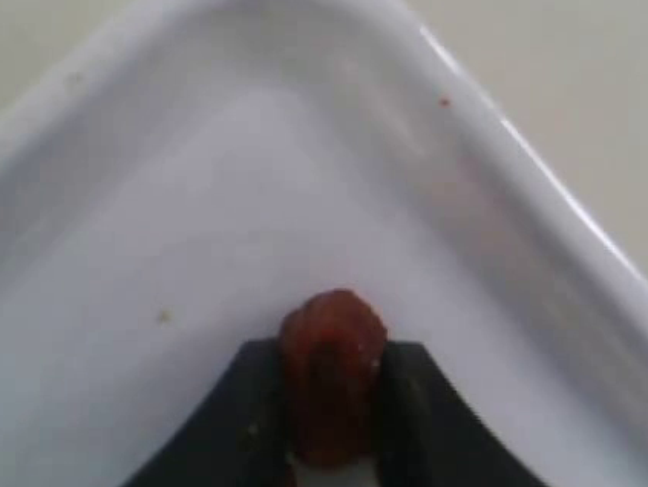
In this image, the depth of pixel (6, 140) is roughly 0.12 meters.
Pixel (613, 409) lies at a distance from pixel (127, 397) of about 0.08 meters.
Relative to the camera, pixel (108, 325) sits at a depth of 0.13 meters.
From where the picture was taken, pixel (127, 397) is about 0.13 meters away.
